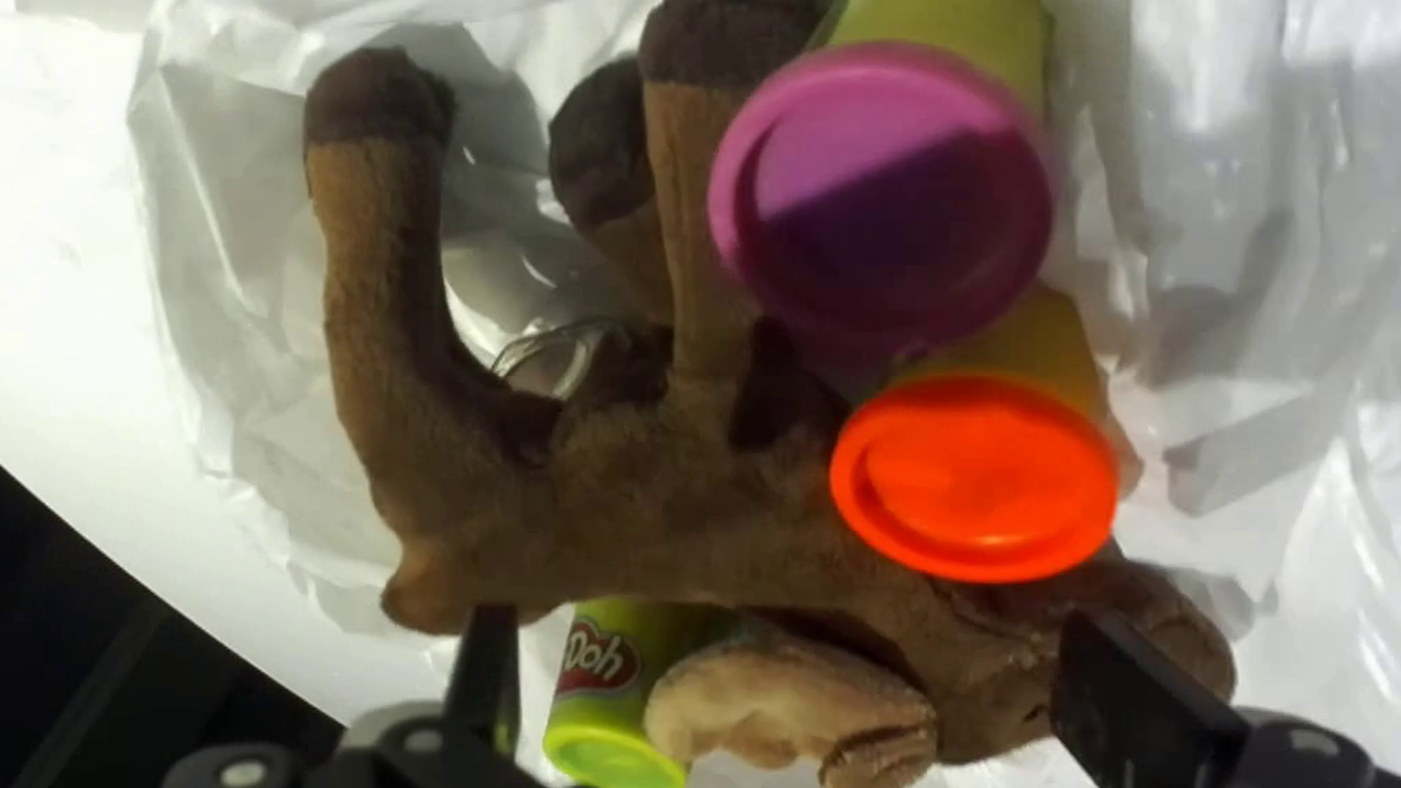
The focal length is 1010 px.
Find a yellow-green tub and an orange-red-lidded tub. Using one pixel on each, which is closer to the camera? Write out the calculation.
Yellow-green tub: pixel (616, 714), depth ≈ 23.9 cm
Orange-red-lidded tub: pixel (976, 477), depth ≈ 18.7 cm
Depths: 18.7 < 23.9
Closer: orange-red-lidded tub
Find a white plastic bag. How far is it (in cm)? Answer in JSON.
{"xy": [1245, 277], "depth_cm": 16.2}
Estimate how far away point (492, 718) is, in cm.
12.6
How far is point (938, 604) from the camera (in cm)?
21.4
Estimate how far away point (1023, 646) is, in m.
0.21
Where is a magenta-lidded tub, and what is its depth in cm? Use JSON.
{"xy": [886, 194], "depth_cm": 15.1}
